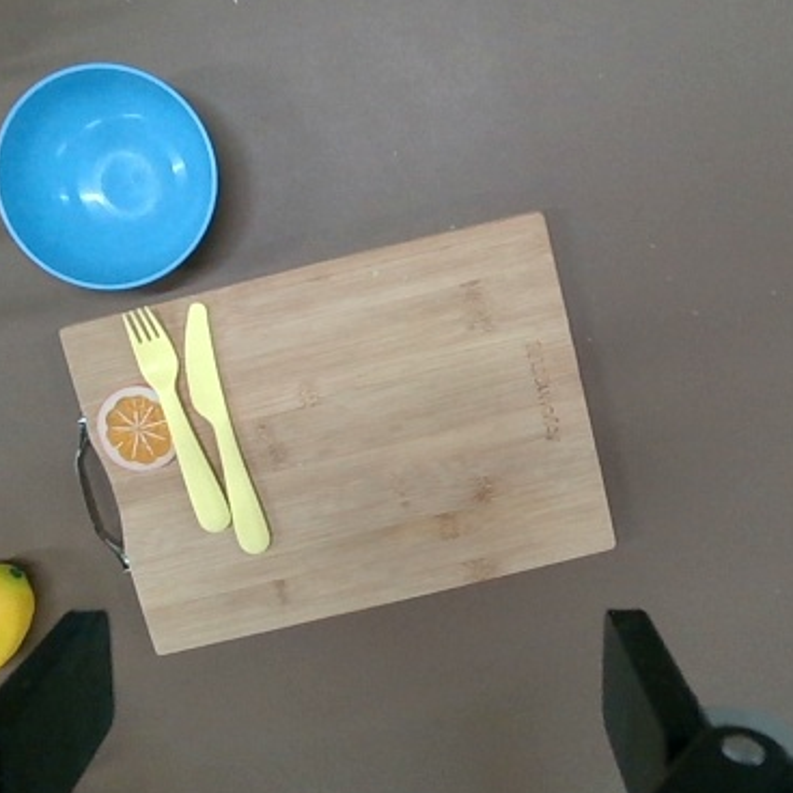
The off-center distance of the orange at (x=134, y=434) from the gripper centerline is 17 centimetres to the left.
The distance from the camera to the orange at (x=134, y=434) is 55 centimetres.
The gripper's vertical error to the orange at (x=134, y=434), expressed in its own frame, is 5 centimetres down.
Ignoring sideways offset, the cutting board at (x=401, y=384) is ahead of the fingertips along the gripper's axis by 39 centimetres.
